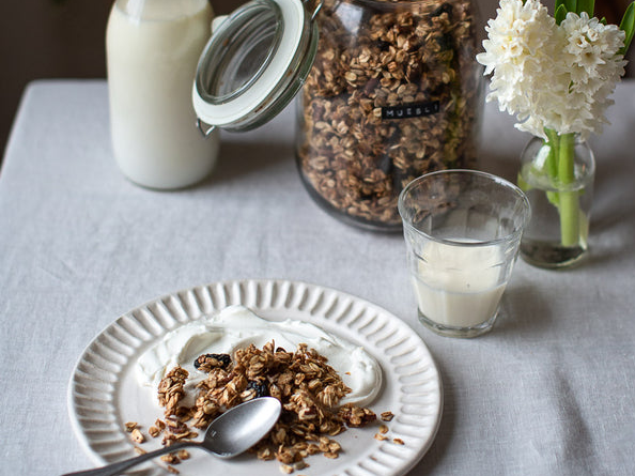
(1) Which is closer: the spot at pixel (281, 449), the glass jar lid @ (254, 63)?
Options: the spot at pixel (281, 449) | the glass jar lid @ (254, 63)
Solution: the spot at pixel (281, 449)
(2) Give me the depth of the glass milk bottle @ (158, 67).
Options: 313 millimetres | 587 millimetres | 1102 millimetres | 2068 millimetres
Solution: 1102 millimetres
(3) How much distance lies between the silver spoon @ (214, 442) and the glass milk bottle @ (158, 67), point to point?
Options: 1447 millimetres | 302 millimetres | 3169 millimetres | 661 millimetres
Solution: 302 millimetres
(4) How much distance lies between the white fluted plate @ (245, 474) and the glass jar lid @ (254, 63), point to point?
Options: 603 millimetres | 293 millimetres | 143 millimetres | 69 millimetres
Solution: 293 millimetres
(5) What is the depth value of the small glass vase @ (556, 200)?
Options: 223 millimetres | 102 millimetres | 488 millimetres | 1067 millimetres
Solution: 1067 millimetres
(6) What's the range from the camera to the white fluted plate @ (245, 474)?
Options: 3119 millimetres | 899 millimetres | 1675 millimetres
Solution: 899 millimetres
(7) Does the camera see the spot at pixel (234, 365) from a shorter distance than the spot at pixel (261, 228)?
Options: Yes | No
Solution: Yes
